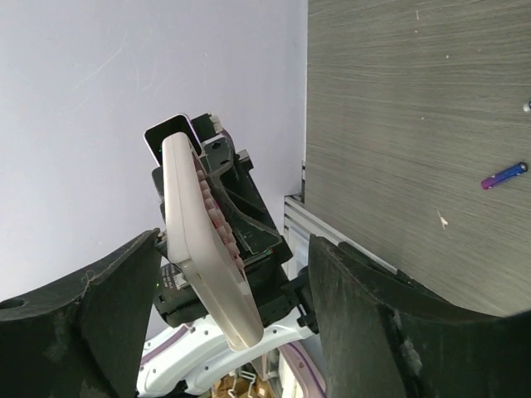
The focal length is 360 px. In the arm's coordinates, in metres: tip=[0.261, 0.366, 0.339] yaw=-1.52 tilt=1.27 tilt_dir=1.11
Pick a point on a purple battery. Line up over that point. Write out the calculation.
Purple battery: at (518, 169)
Spot straight below the gripper: (233, 240)
Offset right in the picture: about -0.091 m (measured parallel to the ground, though from here the point appears right of the landing spot)
Offset up in the picture: about -0.029 m (measured parallel to the ground, though from here the point appears above the landing spot)
Picture right, in the arm's axes = (cos(yaw), sin(yaw)) = (cos(-1.52), sin(-1.52)) = (0.051, -0.999)
Picture up, in the arm's axes = (-sin(yaw), cos(yaw)) = (0.999, 0.051)
Move = offset right * picture right + offset up * picture up = -0.091 * (0.051, -0.999) + (-0.029) * (0.999, 0.051) = (-0.034, 0.089) m
New position = tip + move = (0.261, 0.366) + (-0.034, 0.089) = (0.227, 0.455) m
Distance to move = sqrt((-0.034)^2 + 0.089^2) = 0.095 m
Lined up to begin with (within 0.02 m)? 0.095 >= 0.02, so no
